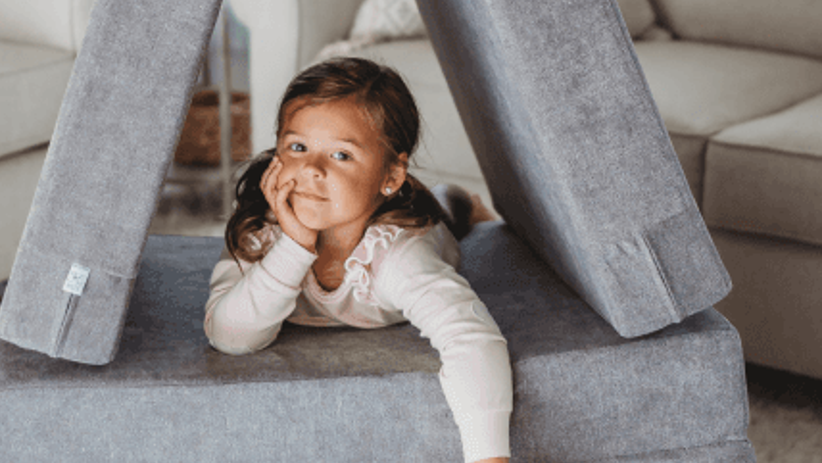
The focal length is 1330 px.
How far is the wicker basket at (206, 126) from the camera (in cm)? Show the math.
Edge pixels: (212, 87), (212, 166)
Actual span: about 19.5 cm
Span in pixels = 166 - 87 = 79 px
Depth = focal length * actual span / span in pixels = 1330 * 19.5 / 79 = 328.3 cm
